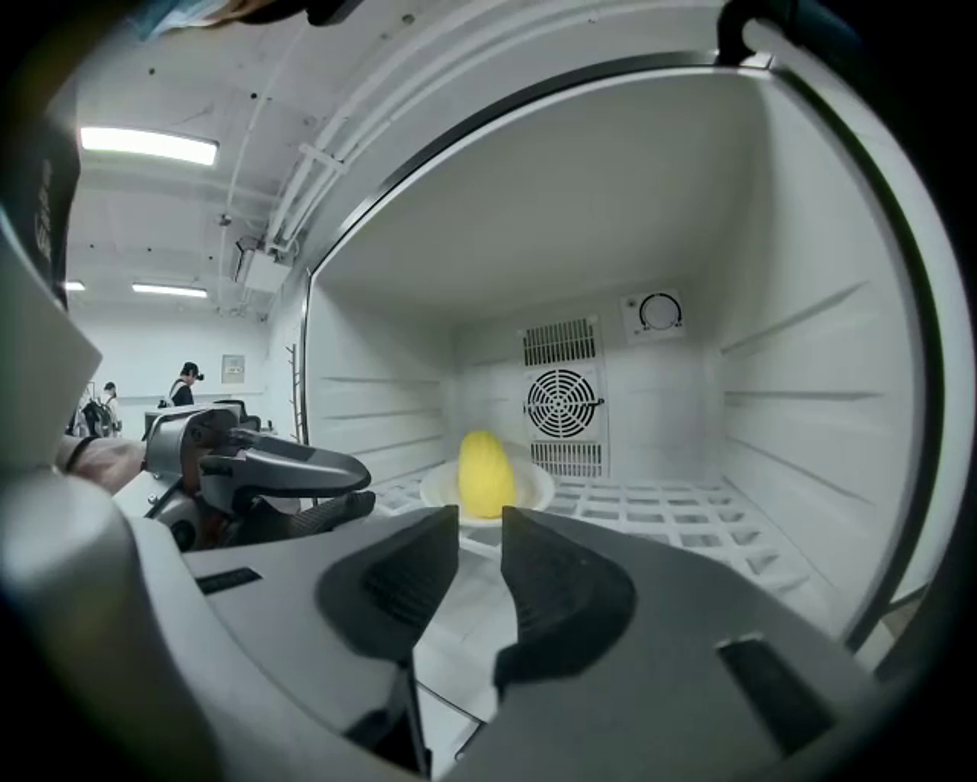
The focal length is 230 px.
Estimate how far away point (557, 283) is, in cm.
23.8
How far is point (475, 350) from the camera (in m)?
0.334
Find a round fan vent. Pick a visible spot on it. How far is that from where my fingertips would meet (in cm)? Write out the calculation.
Where the fingertips would meet: pixel (466, 499), depth ≈ 10.7 cm
Round fan vent: pixel (561, 400), depth ≈ 26.6 cm
Ahead = object depth - fingertip depth = 26.6 - 10.7 = 15.9 cm
Right of the fingertips ≈ 10.3 cm
Down from the fingertips ≈ -4.1 cm
Straight-line distance = √(ahead² + right² + down²) = √(15.9² + 10.3² + (-4.1)²) = 19.4 cm
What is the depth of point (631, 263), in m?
0.185
